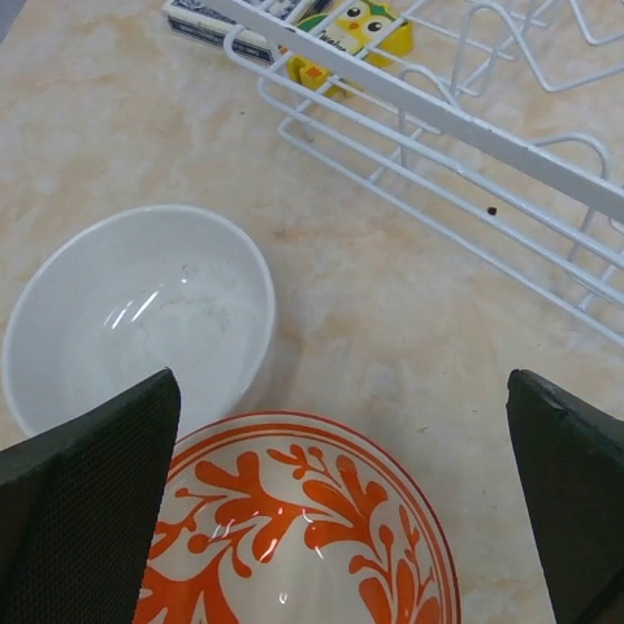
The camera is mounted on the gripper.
gripper advance to level with the dish rack at pixel (599,204)	3 centimetres.
the plain white bowl at pixel (148,299) separation from fingertips	15 centimetres.
fingertips to the orange-patterned bowl at pixel (300,540)	9 centimetres.
the dish rack at pixel (599,204) offset left or right	Right: 7 centimetres.
